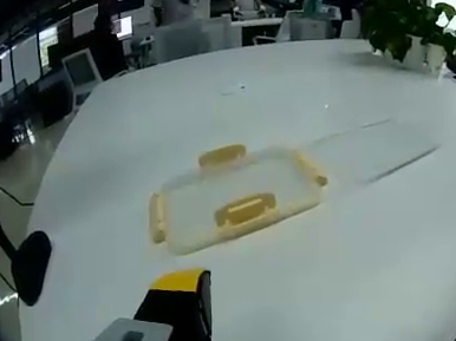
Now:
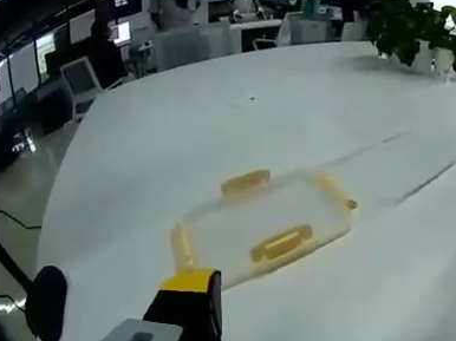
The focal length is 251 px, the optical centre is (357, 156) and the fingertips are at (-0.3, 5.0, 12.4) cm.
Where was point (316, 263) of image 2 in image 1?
[281, 232]
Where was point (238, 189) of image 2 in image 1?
[215, 162]
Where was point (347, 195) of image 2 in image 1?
[319, 172]
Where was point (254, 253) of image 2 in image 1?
[218, 216]
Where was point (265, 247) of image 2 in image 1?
[228, 210]
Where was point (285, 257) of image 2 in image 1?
[250, 224]
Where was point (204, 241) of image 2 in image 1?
[176, 207]
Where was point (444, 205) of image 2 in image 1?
[418, 188]
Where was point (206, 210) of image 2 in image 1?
[184, 182]
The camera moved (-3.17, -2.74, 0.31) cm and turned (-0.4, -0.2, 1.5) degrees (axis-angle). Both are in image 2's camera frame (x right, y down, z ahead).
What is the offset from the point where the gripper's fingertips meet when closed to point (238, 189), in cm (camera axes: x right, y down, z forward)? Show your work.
Same point in image 1: (215, 162)
Lens distortion: too large to triangulate
Depth ≈ 25.5 cm
Right of the camera ≈ -13.3 cm
Down from the camera ≈ 3.6 cm
From the fingertips = (right, down, depth) - fingertips = (-13.3, 3.6, 25.5) - (-0.3, 5.0, 12.4) = (-13.0, -1.4, 13.1) cm
Would the fingertips close on that exact spot? no
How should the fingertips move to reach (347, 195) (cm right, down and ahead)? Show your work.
Same point in image 1: (319, 172)
Lens distortion: small
Without the rotation = (319, 172) rotated by (0.4, 0.2, -1.5) degrees = (320, 171)
Parallax in x = 320 - 347 = -27 px
Pixels from centre = 320 - 357 = -37 px
Depth = (focal length * move right - pixels from centre * move ahead) / parallax = (251 * (-3.17) - (-37) * 0.31) / (-27) = (-795.67 - (-11.47)) / (-27) = -784.2 / (-27) = 29.0 cm
Right of the camera = (x - centre x) * depth / focal length = (347 - 357) * 29.0 / 251 = -1.2 cm
Down from the camera = (y - centre y) * depth / focal length = (195 - 156) * 29.0 / 251 = 4.5 cm
From the fingertips = (right, down, depth) - fingertips = (-1.2, 4.5, 29.0) - (-0.3, 5.0, 12.4) = (-0.9, -0.5, 16.6) cm
Would the fingertips close on that exact spot? no
